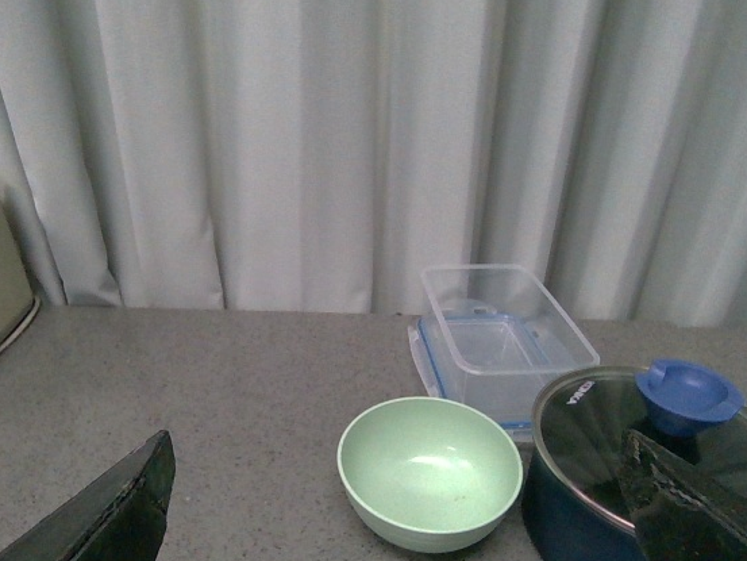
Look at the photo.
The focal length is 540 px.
**Compute the left/right, up/down and forward/back components of the move to the dark blue pot at (584, 546), in the hand frame.**
Right by 5.7 inches, down by 8.7 inches, forward by 5.7 inches.

**Which side of the fingers is the blue knob at (690, 395) on, and how far over?**
Right by 8.3 inches.

**Forward distance along the tool axis, fingertips to the blue knob at (690, 395)?**
7.5 inches.

